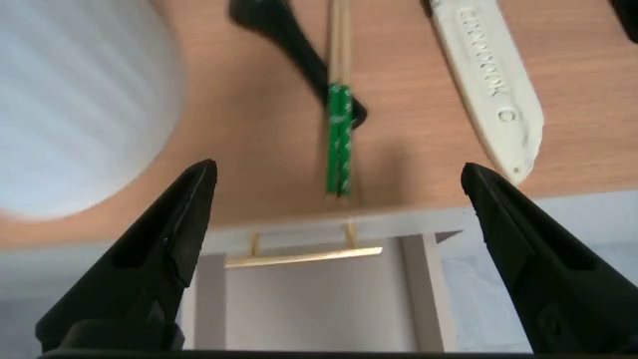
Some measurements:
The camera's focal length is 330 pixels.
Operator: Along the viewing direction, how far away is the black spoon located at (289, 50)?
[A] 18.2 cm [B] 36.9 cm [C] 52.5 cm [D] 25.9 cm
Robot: D
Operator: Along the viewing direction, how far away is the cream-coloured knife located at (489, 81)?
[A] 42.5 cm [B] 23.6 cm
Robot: B
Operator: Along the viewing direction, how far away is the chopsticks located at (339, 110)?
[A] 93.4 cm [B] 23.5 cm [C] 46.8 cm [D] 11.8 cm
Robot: B
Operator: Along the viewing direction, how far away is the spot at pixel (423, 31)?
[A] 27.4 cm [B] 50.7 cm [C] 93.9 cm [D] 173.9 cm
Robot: A
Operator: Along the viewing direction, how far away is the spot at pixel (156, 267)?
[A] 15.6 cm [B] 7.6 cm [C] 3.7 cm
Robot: B
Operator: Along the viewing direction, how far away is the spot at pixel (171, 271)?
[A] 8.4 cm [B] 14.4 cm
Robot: A
